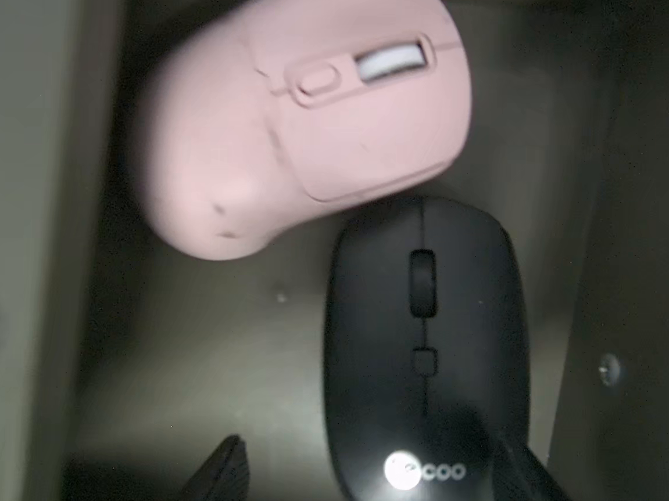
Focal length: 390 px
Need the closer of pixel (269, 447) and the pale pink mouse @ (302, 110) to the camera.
The pale pink mouse @ (302, 110)
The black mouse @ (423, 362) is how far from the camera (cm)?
10.9 centimetres
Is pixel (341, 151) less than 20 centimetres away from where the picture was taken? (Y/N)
Y
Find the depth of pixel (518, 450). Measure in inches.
3.1 inches
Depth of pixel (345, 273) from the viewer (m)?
0.120 metres
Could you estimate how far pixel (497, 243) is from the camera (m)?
0.115 metres
